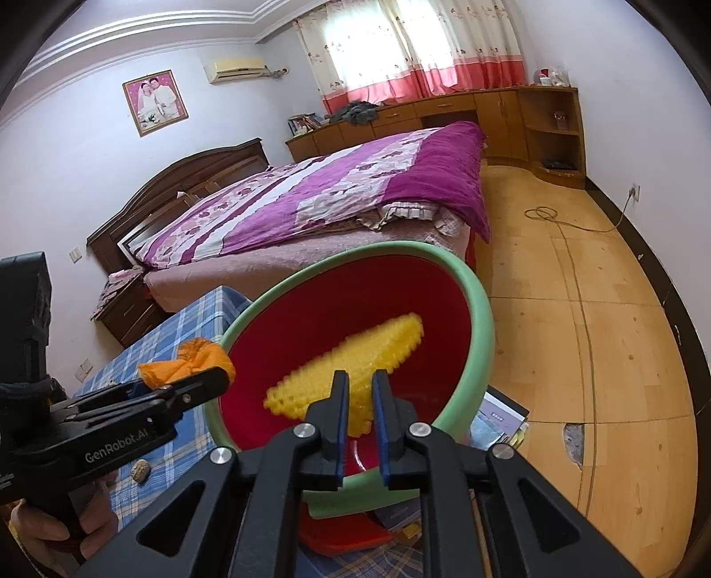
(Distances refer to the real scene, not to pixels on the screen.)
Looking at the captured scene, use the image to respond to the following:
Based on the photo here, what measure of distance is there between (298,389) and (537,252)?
131.7cm

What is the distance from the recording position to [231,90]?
6.818 feet

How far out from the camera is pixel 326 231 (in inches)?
27.61

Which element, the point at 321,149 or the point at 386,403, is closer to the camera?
the point at 386,403

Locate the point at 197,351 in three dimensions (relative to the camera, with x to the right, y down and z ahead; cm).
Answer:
(-11.5, 3.0, 17.1)

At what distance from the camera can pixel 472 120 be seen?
2.031 m

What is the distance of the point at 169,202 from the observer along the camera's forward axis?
5.787ft

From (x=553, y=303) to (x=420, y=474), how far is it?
3.431 feet

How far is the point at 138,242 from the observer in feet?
5.036

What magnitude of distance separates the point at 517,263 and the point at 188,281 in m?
1.485

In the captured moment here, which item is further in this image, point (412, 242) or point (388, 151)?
point (388, 151)

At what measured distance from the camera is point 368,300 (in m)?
0.316

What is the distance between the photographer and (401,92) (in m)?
2.330

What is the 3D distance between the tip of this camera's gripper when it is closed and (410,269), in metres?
0.160

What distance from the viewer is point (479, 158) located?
1.118 m

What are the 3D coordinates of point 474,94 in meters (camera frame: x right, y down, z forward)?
(1.106, -2.014, 1.796)

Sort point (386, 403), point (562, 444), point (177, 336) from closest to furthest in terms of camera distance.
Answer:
point (386, 403) < point (177, 336) < point (562, 444)

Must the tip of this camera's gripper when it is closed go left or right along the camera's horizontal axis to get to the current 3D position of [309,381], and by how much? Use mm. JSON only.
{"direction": "left", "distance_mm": 28}

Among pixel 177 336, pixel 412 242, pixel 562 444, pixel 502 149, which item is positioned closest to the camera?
pixel 412 242

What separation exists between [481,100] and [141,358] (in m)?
2.911

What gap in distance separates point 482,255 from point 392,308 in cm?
105.8

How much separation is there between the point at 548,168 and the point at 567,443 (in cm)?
206.9

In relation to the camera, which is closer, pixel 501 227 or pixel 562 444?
pixel 562 444

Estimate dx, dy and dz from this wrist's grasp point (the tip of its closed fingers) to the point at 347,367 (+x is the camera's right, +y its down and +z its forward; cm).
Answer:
(-0.6, -0.5, 1.6)

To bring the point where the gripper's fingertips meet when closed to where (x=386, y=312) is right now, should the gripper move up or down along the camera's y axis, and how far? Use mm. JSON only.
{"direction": "up", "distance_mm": 33}

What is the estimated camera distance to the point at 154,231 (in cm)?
164.3

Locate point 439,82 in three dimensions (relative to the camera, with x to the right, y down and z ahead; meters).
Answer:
(0.885, -2.423, 2.058)
